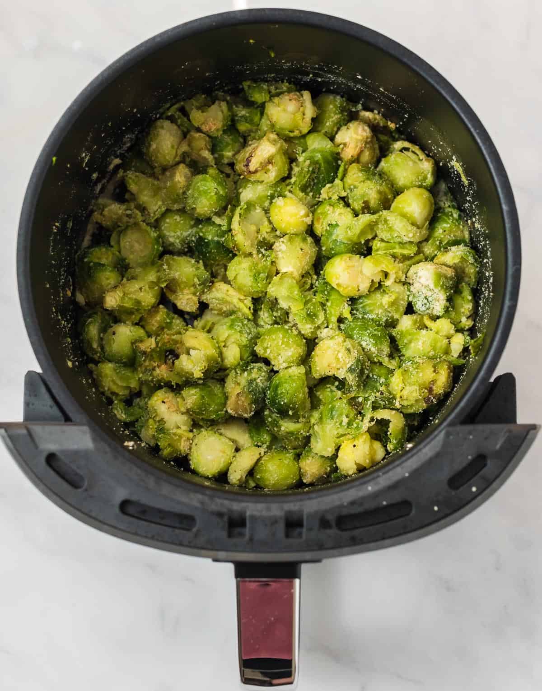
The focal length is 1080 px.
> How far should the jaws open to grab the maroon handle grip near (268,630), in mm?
About 30 mm.
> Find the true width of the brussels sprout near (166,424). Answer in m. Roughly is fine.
About 0.03 m.
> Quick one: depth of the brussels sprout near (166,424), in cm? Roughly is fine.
About 57 cm.
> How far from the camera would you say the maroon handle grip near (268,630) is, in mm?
About 524 mm.
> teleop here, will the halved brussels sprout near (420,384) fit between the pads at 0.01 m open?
No.
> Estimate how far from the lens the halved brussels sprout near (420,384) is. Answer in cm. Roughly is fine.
About 56 cm.
